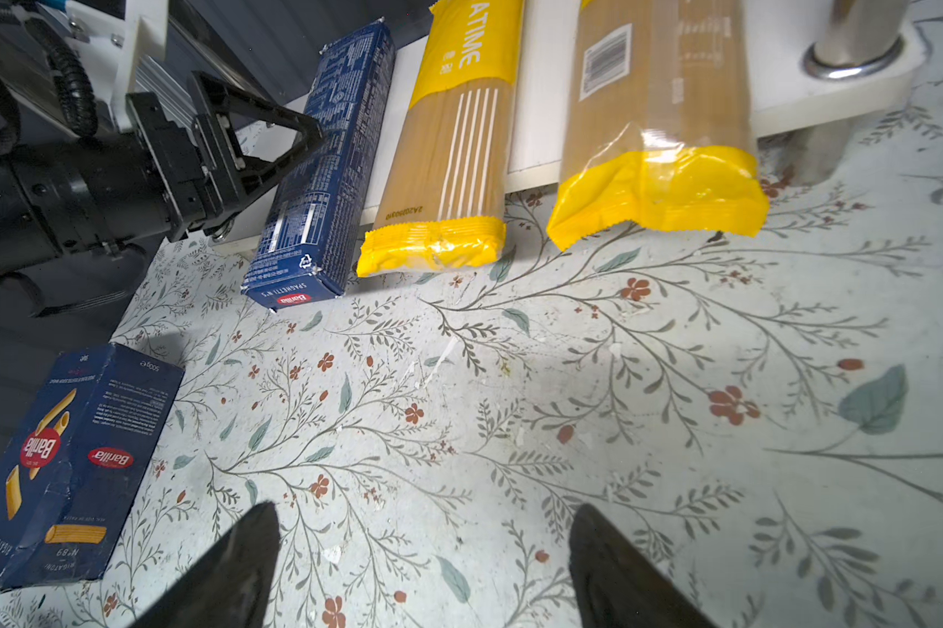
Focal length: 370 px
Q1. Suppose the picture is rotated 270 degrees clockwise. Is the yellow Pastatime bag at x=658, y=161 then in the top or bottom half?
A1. top

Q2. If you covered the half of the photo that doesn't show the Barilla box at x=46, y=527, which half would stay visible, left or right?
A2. left

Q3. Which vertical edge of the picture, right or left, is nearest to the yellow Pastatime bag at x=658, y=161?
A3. right

